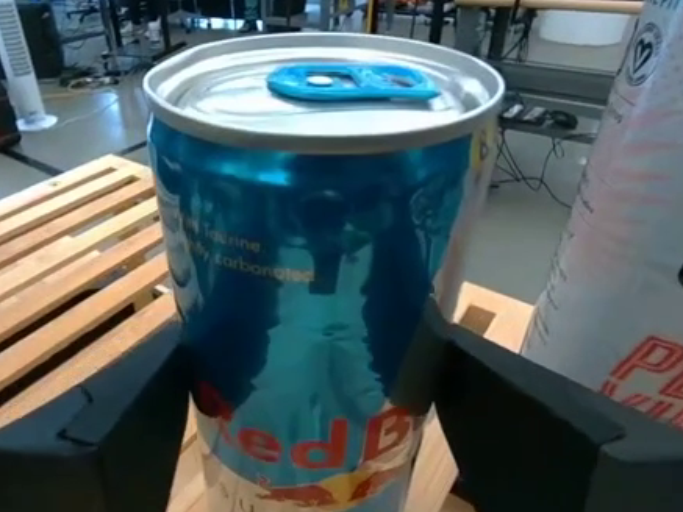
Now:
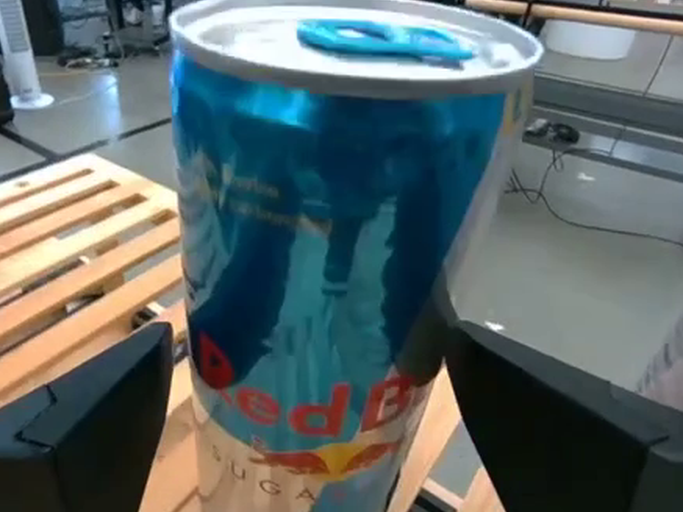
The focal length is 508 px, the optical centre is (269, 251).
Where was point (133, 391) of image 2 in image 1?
on the gripper
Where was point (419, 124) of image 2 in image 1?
moved
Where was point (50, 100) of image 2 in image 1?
[55, 121]
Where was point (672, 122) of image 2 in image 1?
hidden
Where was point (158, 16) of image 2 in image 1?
[155, 32]
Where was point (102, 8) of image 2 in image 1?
[99, 28]
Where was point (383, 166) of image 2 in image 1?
moved
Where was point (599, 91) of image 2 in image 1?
[593, 76]
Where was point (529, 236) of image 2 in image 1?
[533, 223]
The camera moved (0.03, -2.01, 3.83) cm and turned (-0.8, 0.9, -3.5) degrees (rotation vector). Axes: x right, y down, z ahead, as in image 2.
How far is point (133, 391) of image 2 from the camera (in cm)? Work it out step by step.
Same point in image 1: it moves with the camera, so can't triangulate
Depth by eye ≈ 8.2 cm
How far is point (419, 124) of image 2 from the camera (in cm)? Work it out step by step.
Same point in image 1: it moved, so can't triangulate
Depth by eye ≈ 6.5 cm
